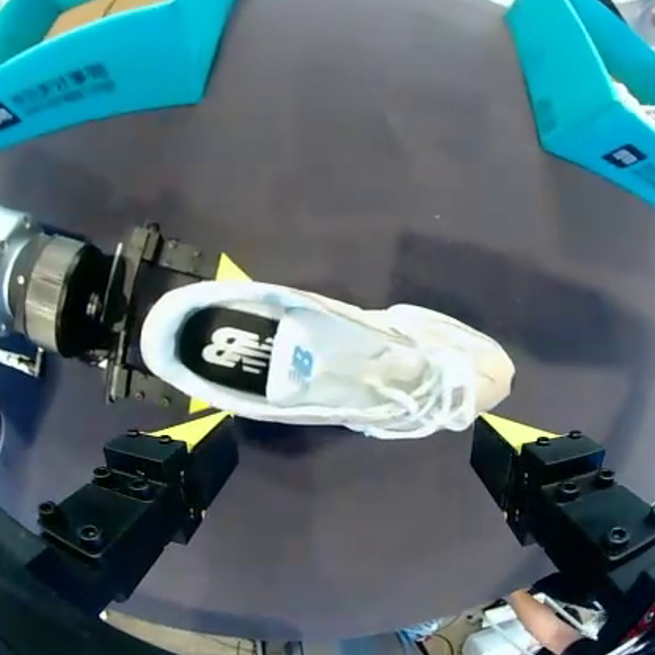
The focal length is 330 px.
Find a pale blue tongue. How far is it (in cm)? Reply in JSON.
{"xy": [325, 355], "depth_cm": 19.5}
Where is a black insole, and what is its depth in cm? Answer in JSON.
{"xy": [225, 344], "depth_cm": 22.9}
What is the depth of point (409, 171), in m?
0.309
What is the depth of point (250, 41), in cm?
28.3
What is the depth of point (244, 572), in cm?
25.0
